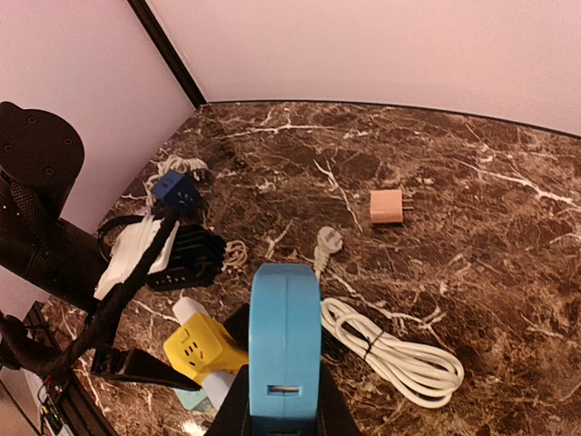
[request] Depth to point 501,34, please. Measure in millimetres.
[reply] 336 millimetres
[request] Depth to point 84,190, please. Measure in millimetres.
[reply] 664 millimetres
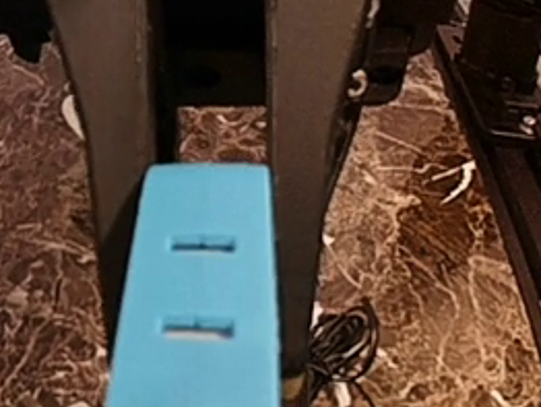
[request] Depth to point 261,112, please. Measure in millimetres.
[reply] 466 millimetres
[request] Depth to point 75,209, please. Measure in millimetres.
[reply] 365 millimetres
